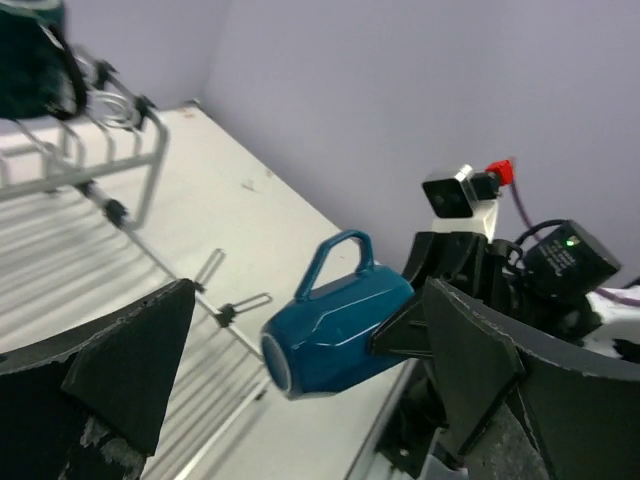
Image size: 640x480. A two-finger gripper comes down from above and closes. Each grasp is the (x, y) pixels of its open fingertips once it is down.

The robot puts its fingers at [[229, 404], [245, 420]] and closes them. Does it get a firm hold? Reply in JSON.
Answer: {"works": true}

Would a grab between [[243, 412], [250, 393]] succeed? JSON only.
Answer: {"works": false, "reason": "too_narrow"}

